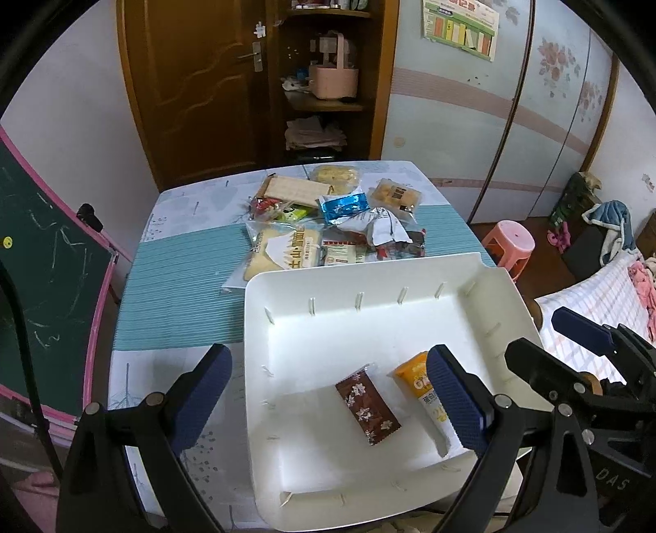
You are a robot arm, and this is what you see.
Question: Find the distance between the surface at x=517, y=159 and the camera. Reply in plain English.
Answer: Close to 1.080 m.

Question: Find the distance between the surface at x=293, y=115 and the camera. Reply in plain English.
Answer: Close to 1.269 m.

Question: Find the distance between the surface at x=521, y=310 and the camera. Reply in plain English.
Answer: Close to 0.236 m.

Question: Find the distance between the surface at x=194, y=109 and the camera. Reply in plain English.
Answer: Close to 1.084 m.

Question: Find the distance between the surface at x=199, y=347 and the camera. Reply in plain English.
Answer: Close to 0.291 m.

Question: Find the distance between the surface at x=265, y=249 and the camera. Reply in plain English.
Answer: Close to 0.352 m.

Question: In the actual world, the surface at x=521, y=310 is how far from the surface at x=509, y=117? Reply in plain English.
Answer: About 1.290 m, straight-line.

